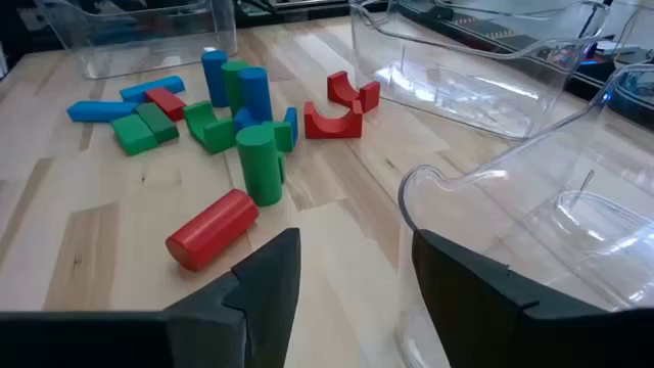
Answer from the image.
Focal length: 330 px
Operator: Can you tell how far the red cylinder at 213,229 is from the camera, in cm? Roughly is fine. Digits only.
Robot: 23
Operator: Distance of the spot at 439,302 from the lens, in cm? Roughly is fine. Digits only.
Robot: 9
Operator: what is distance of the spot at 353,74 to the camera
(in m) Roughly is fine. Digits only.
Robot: 0.49
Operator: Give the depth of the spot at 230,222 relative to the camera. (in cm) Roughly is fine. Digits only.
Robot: 24
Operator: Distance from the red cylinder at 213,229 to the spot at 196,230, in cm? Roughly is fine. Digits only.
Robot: 1
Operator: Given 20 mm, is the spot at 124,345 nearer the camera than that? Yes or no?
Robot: no
